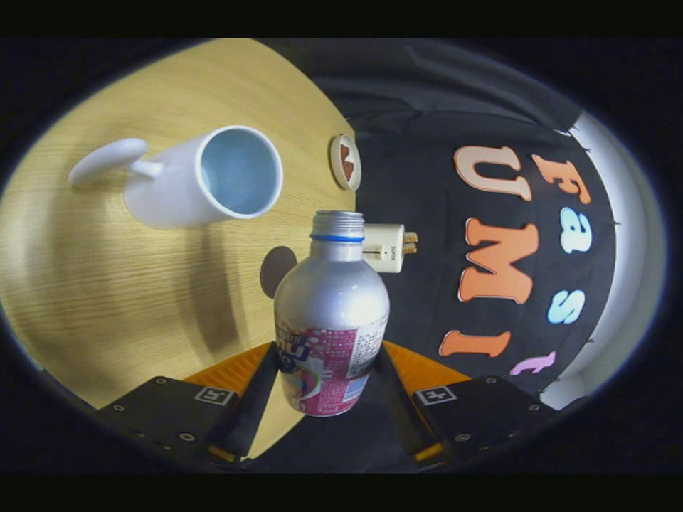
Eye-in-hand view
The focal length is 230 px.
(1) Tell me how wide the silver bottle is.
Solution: 6.2 centimetres.
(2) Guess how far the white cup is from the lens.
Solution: 10.2 centimetres.
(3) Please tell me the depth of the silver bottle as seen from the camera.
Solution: 10.5 centimetres.
